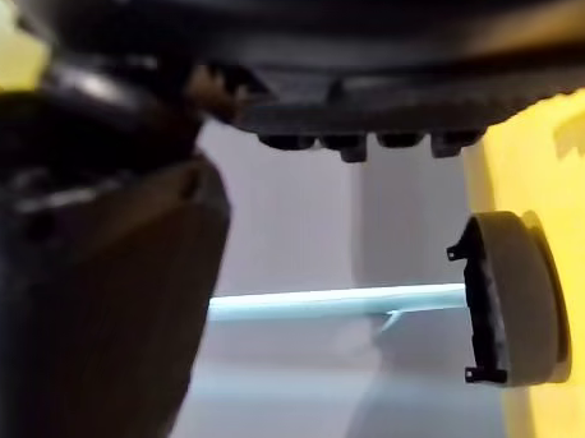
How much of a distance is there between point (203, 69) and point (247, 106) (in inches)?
0.39

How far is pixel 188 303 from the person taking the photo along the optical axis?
0.237 feet

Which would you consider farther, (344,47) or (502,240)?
(502,240)

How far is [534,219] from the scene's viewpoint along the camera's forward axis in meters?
0.267

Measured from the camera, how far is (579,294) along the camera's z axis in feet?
0.653

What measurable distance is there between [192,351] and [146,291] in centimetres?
2.2

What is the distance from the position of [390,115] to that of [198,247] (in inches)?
1.59

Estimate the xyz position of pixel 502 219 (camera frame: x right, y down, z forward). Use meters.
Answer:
(0.142, 0.000, 0.250)

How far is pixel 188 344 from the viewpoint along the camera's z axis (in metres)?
0.077

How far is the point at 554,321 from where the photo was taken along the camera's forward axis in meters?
0.224

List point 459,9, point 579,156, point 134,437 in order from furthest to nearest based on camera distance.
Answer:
point 579,156, point 134,437, point 459,9

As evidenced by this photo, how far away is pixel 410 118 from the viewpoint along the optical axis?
0.067 m

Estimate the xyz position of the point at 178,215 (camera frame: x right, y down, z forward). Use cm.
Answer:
(-1.8, -0.1, 6.4)

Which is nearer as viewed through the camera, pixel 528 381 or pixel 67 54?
pixel 67 54

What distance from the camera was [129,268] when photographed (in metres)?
0.060

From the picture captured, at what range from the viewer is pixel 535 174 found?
0.264 m

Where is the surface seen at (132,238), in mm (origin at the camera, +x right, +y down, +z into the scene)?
(-23, 3, 58)

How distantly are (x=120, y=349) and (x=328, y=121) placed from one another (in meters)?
0.051

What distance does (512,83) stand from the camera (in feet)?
0.168

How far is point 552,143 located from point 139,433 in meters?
0.265

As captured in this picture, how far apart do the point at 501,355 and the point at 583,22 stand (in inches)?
9.34

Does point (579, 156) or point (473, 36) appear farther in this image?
point (579, 156)

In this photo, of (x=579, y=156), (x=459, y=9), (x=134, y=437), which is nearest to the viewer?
(x=459, y=9)
